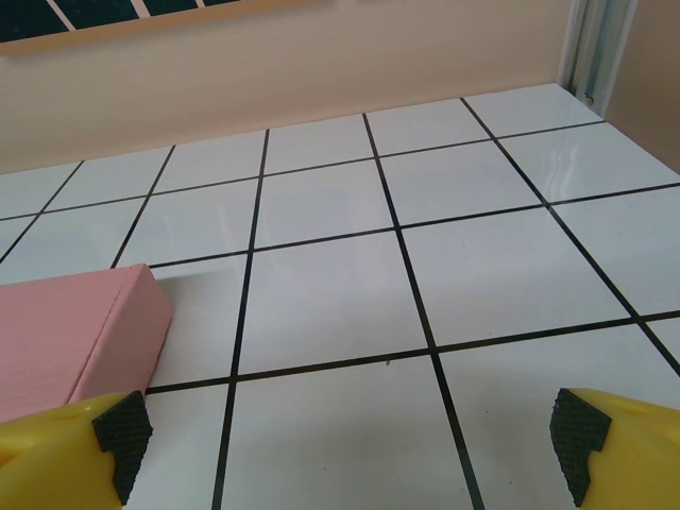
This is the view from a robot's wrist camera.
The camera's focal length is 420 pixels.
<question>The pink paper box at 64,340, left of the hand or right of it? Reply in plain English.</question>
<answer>Left, judging by the image.</answer>
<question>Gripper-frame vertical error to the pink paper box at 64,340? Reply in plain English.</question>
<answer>You'd move 4.3 centimetres down.</answer>
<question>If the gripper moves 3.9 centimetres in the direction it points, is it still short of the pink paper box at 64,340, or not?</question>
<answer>yes</answer>
